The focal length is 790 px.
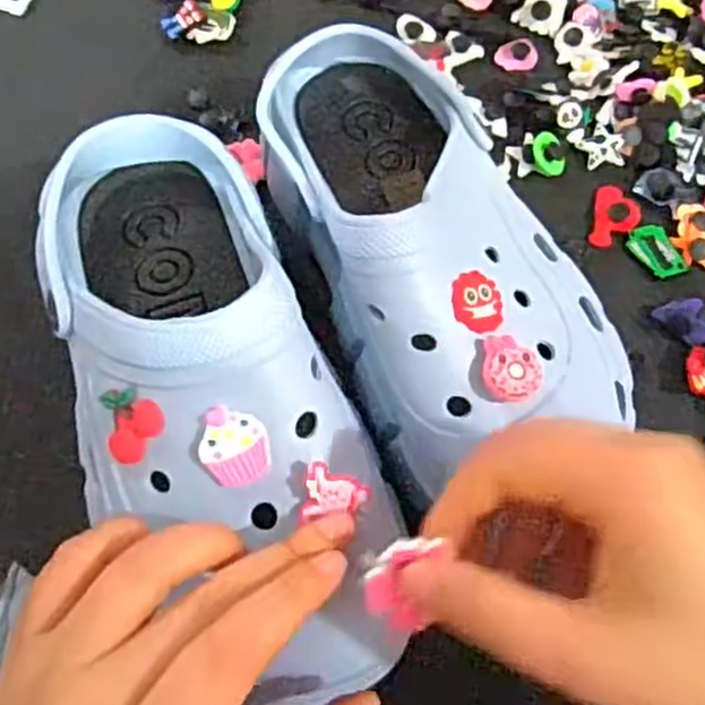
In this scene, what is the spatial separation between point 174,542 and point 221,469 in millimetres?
35

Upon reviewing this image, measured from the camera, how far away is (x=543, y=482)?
22.2cm

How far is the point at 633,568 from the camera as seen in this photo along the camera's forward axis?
201 mm

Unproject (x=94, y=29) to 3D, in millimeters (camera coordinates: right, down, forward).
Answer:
(-152, -194, 471)

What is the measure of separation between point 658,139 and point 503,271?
0.166m

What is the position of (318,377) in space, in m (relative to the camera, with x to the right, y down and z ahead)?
(-0.011, 0.007, 0.288)

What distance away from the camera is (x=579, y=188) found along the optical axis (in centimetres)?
41.2

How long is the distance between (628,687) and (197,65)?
1.278ft

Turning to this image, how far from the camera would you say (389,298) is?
29.0cm

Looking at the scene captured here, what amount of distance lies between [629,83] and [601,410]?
0.703ft

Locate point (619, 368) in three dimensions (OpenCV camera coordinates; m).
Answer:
(0.111, 0.006, 0.317)

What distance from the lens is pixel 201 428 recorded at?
10.88 inches

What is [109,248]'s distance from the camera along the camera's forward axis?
13.66 inches

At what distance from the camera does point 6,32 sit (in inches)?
18.76

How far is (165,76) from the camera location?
17.87 inches

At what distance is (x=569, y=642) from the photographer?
209 mm

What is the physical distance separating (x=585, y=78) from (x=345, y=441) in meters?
0.279
